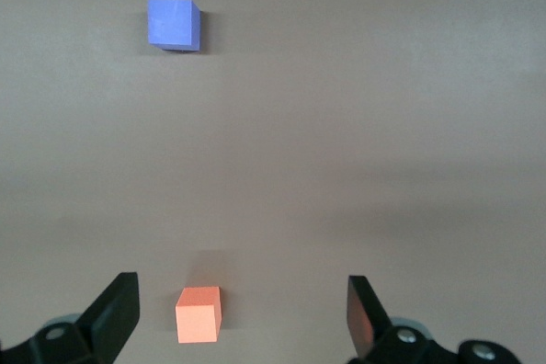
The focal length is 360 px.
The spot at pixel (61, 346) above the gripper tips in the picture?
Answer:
No.
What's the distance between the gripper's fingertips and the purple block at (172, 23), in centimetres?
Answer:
41.2cm.
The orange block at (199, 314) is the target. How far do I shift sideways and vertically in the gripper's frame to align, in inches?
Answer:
Left: 3.8in; down: 9.3in.
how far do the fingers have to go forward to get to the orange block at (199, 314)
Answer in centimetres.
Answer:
36.2cm.
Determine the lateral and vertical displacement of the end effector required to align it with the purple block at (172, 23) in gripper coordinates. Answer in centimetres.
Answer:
Left: 11.8cm; up: 19.6cm.
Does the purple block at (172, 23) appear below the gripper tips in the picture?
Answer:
No.
